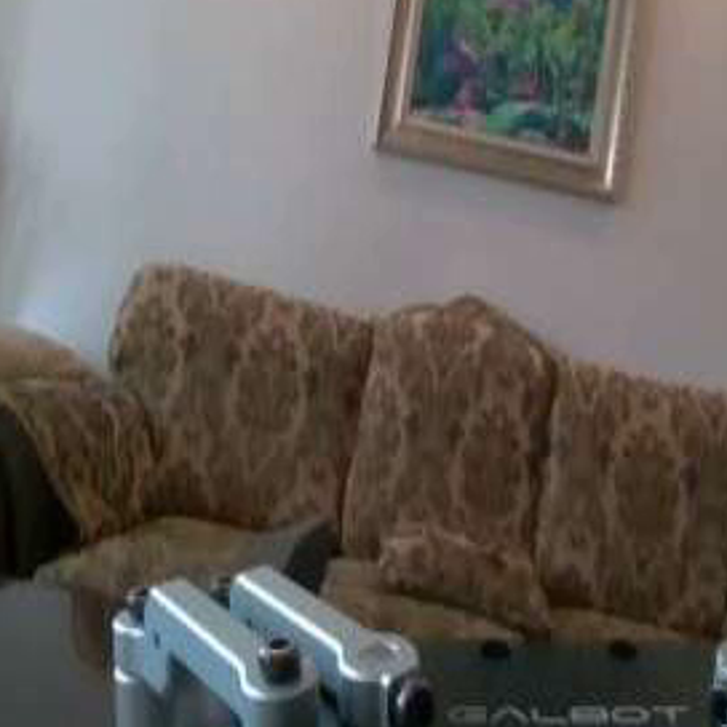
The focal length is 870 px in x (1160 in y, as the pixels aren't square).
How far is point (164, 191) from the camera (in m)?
2.874
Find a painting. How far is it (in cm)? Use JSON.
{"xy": [506, 76], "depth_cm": 289.4}
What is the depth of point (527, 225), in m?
2.865
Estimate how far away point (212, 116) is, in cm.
289.4
